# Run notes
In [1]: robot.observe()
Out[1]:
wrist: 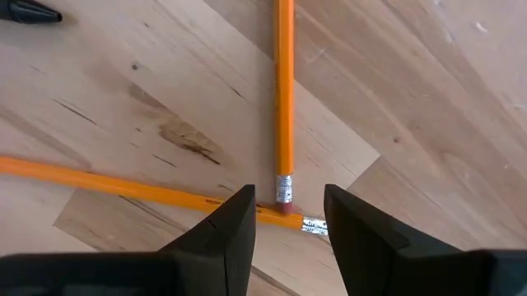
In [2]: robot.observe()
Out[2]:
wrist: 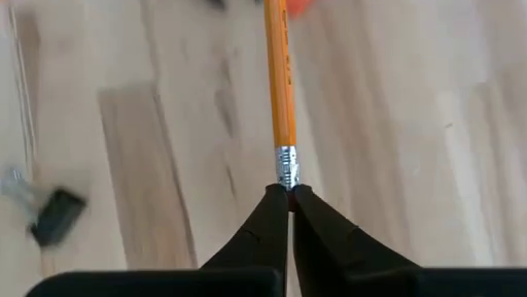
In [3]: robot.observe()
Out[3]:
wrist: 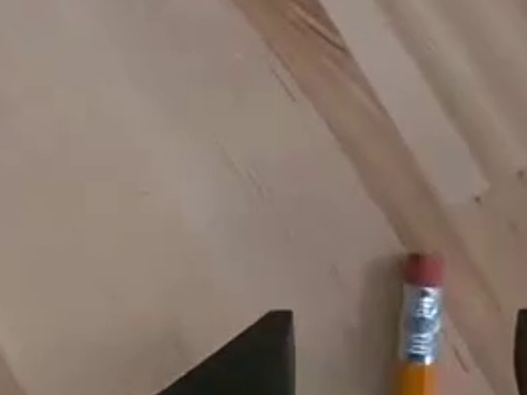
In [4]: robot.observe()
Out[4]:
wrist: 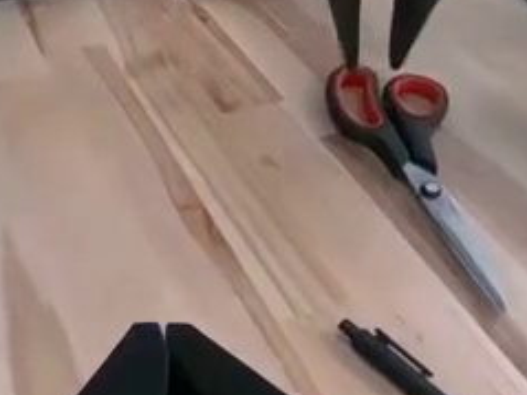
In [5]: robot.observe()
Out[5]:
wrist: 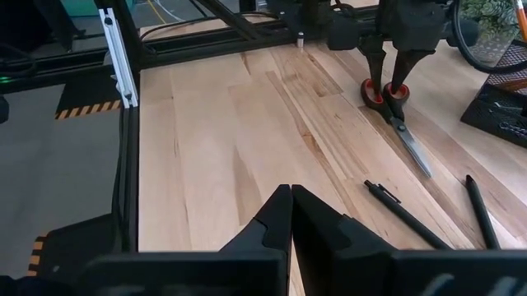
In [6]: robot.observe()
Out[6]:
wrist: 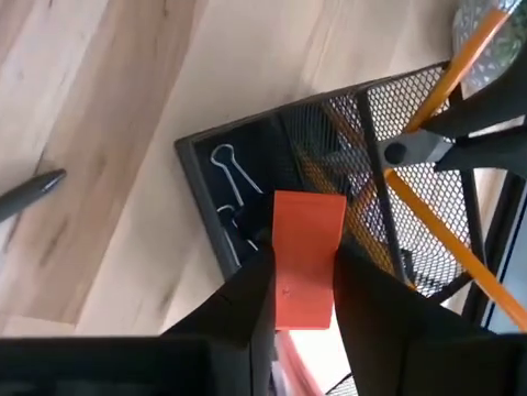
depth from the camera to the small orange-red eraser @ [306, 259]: 4 in.
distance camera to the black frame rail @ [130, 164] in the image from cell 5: 13 in.
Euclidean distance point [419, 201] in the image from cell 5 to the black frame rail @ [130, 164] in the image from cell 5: 13 in.
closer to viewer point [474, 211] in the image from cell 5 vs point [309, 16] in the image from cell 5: Point [474, 211] in the image from cell 5.
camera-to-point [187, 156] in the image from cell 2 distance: 8 in.
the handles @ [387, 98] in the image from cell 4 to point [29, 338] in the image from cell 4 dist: 10 in.
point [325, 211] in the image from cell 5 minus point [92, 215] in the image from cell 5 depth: -45 in.
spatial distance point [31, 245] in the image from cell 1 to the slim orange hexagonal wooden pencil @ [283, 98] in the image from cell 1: 6 in.
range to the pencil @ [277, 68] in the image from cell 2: 4 in.
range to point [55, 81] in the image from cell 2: 8 in.
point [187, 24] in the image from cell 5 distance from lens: 24 in.
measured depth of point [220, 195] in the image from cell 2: 8 in.
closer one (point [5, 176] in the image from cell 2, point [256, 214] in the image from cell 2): Point [256, 214] in the image from cell 2.
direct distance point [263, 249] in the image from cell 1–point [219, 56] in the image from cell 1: 4 in.
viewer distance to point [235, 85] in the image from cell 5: 17 in.
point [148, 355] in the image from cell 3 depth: 5 in.
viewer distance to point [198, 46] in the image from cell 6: 8 in.
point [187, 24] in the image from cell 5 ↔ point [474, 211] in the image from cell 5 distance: 24 in.
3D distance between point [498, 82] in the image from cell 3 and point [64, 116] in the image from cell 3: 3 in.
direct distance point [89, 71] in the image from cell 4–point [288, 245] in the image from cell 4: 7 in.
